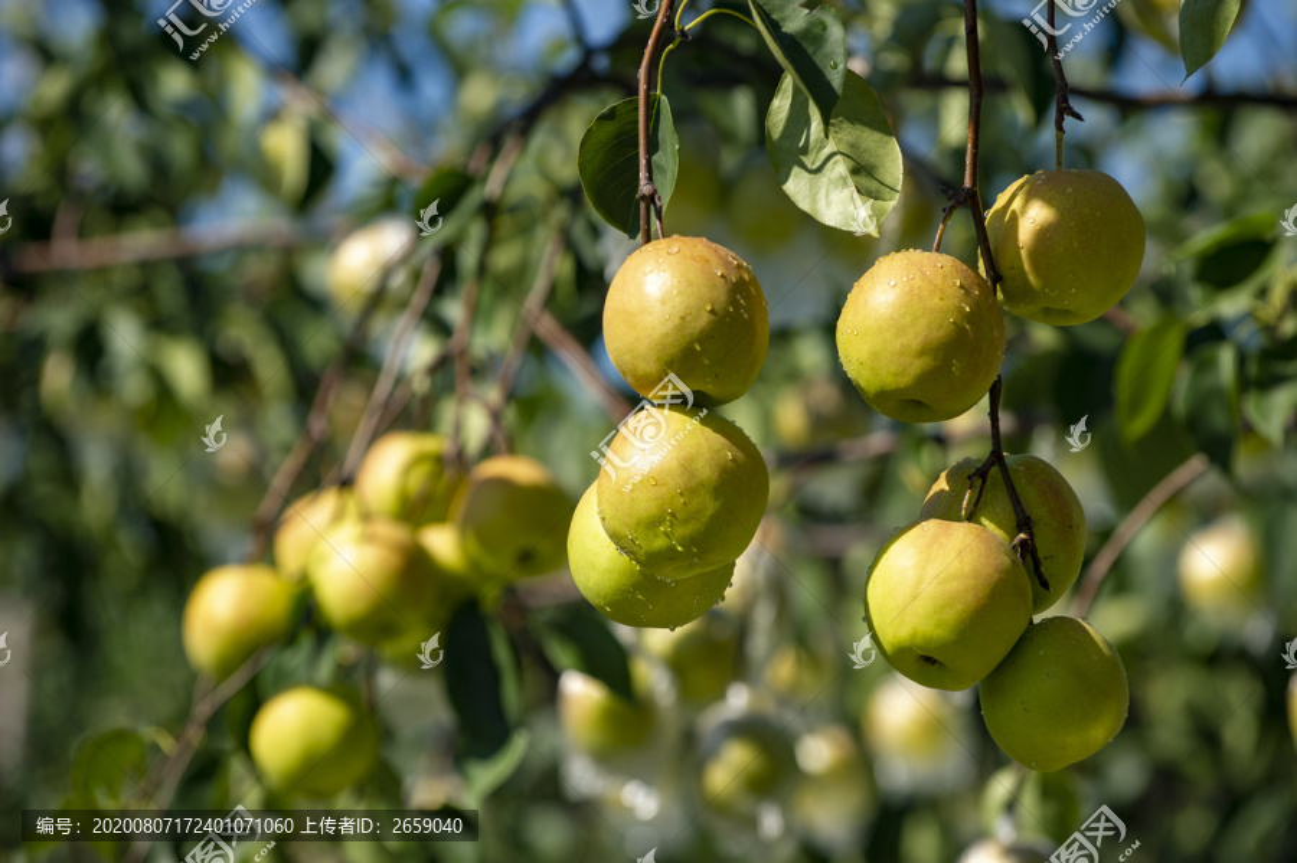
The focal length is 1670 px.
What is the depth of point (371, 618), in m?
0.914
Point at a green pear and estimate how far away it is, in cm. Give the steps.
Location: (921, 336)
Edges: (904, 252), (937, 421)
Size in pixels = sqrt((937 - 904)**2 + (421 - 252)**2) = 172 px
True size ~ 6.1 cm
Depth = focal length * true size / size in pixels = 1670 * 6.1 / 172 = 59.2 cm
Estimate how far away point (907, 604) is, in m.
0.592
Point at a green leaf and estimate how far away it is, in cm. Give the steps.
Location: (835, 156)
Edges: (780, 81), (882, 219)
Size in pixels = sqrt((882 - 780)**2 + (219 - 81)**2) = 172 px
True size ~ 6.5 cm
Depth = focal length * true size / size in pixels = 1670 * 6.5 / 172 = 63.1 cm
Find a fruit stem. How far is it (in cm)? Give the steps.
Location: (980, 479)
Edges: (992, 383), (1044, 588)
Size in pixels = sqrt((1044 - 992)**2 + (588 - 383)**2) = 211 px
True size ~ 7.7 cm
Depth = focal length * true size / size in pixels = 1670 * 7.7 / 211 = 60.9 cm
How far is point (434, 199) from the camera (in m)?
0.984
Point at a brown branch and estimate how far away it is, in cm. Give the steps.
Location: (391, 368)
Edges: (345, 480), (437, 255)
Size in pixels = sqrt((437 - 345)**2 + (480 - 255)**2) = 243 px
True size ~ 14.4 cm
Depth = focal length * true size / size in pixels = 1670 * 14.4 / 243 = 99.0 cm
